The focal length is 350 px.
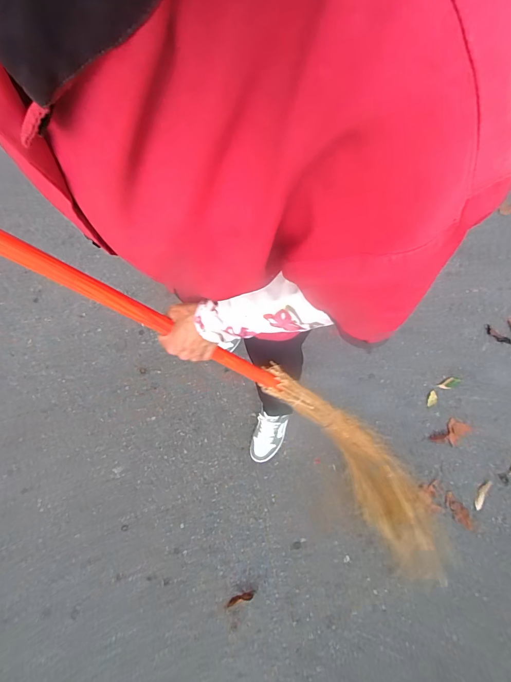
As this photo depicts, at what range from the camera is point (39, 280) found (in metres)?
1.235

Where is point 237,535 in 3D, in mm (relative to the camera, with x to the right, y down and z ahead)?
(-54, 592, 1073)

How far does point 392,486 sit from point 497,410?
49.1cm

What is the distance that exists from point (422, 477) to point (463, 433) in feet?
0.667

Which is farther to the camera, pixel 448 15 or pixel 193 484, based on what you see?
pixel 193 484

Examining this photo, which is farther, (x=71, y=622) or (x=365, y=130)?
(x=71, y=622)

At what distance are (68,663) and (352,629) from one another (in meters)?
0.805

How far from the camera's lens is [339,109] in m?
0.112

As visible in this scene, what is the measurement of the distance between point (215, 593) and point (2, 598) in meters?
0.612

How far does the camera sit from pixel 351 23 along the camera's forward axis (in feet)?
0.328

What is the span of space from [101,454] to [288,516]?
0.620 meters

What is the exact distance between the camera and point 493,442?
114.4cm

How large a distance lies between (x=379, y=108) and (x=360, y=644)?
1323 millimetres

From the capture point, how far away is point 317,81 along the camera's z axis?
0.363 ft

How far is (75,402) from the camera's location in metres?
1.153

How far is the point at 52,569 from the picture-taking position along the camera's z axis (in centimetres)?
103.1

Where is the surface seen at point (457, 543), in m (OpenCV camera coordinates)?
(0.607, 0.610, 1.060)

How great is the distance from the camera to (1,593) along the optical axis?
3.348 ft

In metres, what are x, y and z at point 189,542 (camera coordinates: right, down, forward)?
(-0.199, 0.609, 1.063)

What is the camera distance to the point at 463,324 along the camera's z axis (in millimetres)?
1240

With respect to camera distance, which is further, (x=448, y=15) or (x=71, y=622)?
(x=71, y=622)
